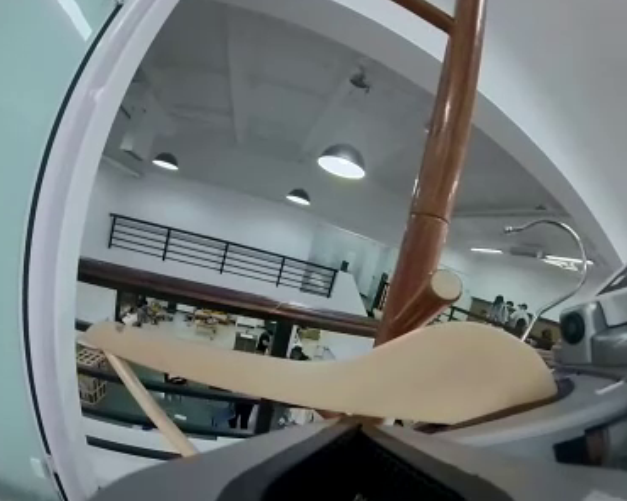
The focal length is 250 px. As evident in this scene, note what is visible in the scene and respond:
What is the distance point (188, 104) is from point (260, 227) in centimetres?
323.6

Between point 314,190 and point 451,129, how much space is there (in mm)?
6445

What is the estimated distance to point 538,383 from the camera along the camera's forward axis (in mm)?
76

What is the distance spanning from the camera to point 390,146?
4558 mm

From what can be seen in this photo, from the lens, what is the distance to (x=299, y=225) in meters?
6.859

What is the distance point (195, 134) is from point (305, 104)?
9.828 feet

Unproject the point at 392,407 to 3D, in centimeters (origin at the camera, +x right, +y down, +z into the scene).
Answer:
(3.3, 6.8, 9.4)

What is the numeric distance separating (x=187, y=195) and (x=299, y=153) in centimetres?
292.0

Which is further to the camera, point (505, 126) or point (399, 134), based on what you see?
point (399, 134)

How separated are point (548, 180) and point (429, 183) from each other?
6.511ft

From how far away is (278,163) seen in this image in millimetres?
6408

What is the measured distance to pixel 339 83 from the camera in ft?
11.137

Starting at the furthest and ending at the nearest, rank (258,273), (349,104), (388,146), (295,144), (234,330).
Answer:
1. (234,330)
2. (258,273)
3. (295,144)
4. (388,146)
5. (349,104)

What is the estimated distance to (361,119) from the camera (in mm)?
4062

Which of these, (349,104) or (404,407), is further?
(349,104)

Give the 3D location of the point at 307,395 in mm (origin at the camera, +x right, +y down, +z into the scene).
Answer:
(-4, 66, 105)

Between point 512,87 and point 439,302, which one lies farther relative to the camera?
point 512,87

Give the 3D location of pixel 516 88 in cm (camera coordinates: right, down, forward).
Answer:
(110.5, -100.7, 112.2)

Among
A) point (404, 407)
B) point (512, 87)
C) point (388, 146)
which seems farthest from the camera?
point (388, 146)

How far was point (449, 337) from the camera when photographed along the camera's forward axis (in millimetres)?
96

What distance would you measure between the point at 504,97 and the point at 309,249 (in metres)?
6.012

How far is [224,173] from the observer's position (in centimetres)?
622.1

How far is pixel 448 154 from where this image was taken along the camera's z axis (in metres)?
0.181
